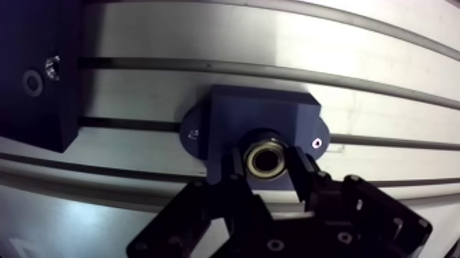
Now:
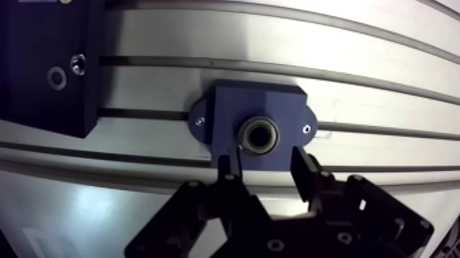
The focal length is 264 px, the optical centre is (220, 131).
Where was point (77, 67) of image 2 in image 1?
[52, 71]
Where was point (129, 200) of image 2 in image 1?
[116, 217]
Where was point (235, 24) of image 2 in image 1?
[237, 20]
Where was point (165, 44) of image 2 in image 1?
[153, 44]
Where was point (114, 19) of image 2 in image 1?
[94, 14]
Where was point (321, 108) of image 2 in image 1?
[332, 117]
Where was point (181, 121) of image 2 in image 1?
[172, 132]
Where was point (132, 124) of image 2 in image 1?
[117, 135]
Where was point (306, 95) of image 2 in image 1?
[319, 104]
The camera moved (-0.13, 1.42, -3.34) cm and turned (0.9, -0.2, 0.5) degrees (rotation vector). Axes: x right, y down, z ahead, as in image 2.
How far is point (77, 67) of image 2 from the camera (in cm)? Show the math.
In image 1: (52, 71)
Lens distortion: too large to triangulate
Estimated depth ≈ 19.7 cm
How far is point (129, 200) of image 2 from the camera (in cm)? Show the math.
In image 1: (116, 217)
Lens distortion: too large to triangulate
Estimated depth ≈ 26.7 cm
